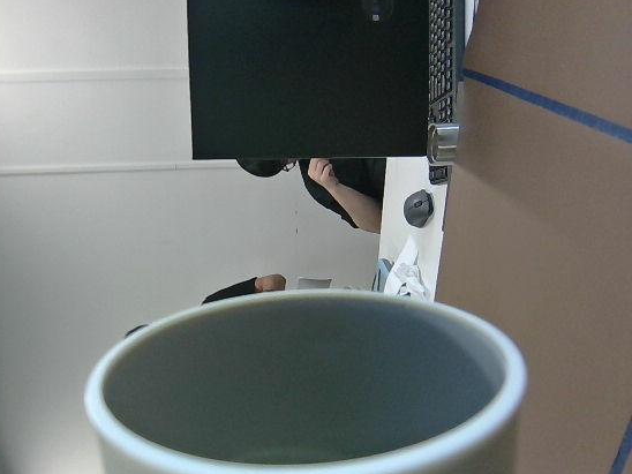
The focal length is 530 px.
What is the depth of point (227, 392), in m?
0.143
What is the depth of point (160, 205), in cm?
274.3
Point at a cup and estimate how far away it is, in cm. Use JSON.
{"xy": [317, 418], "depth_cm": 15.1}
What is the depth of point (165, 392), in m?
0.132
